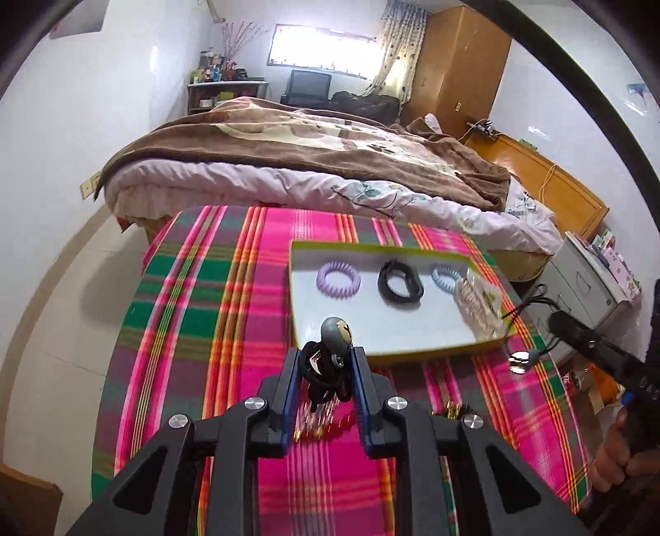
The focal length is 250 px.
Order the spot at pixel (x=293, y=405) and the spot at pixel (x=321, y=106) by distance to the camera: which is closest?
the spot at pixel (x=293, y=405)

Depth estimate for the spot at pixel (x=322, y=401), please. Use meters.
roughly 0.116 metres

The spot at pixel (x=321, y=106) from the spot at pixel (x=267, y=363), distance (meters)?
roughly 2.682 metres

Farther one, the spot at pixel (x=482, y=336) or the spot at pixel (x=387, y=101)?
the spot at pixel (x=387, y=101)

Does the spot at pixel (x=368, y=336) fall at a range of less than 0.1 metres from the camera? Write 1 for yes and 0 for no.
0

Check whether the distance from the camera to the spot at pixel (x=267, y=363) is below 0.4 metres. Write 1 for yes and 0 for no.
1

